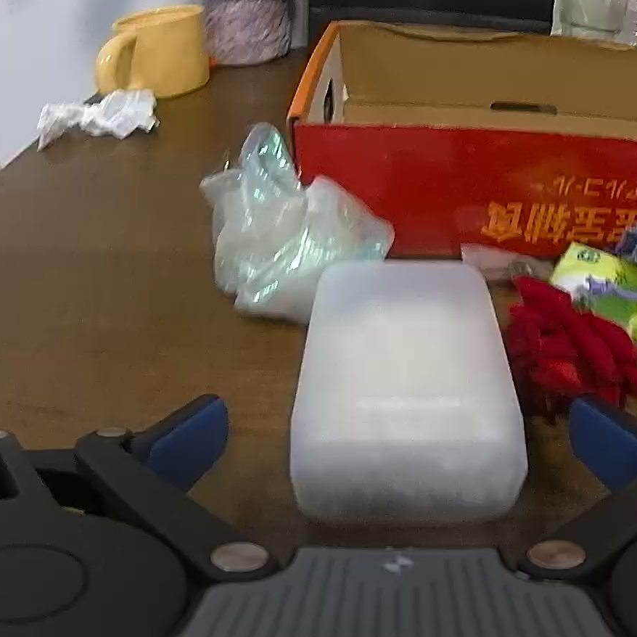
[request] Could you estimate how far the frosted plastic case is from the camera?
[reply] 5.8 inches from the camera.
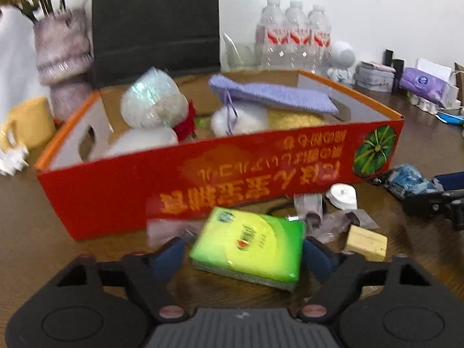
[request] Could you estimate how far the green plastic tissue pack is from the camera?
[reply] 5.7 inches from the camera.
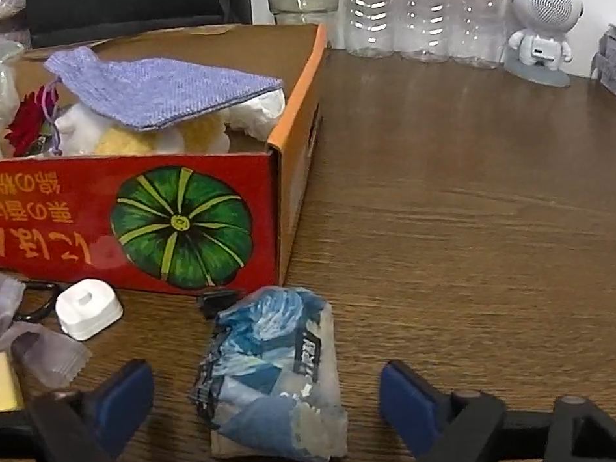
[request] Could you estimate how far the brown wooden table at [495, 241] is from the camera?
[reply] 9.2 inches from the camera.
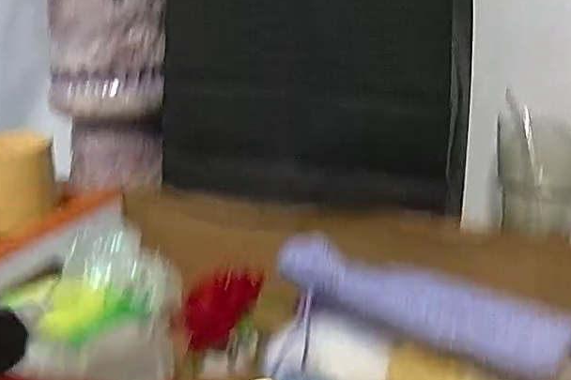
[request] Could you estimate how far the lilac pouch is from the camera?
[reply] 12.2 inches from the camera.
